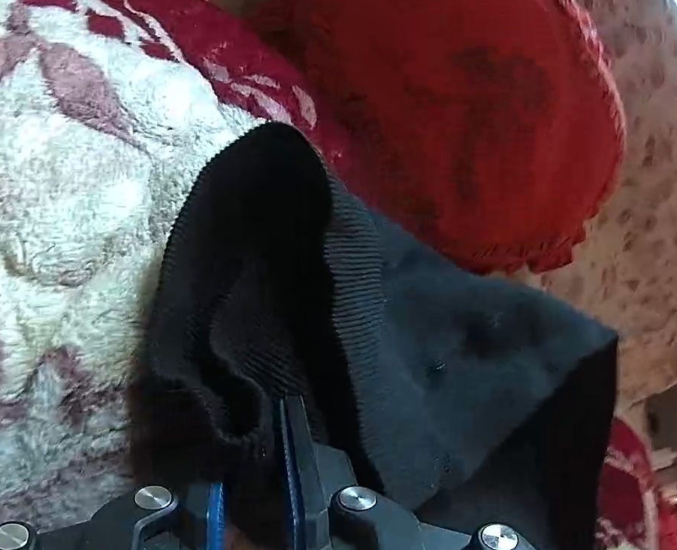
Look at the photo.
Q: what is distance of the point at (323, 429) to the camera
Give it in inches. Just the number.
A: 5.0
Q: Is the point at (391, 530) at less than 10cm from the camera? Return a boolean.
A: true
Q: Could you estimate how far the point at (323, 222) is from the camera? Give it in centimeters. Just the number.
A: 13.3
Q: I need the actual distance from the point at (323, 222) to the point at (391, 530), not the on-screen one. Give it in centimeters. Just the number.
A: 8.7
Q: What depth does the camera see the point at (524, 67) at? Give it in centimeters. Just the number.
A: 32.8
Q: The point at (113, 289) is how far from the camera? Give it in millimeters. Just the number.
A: 113
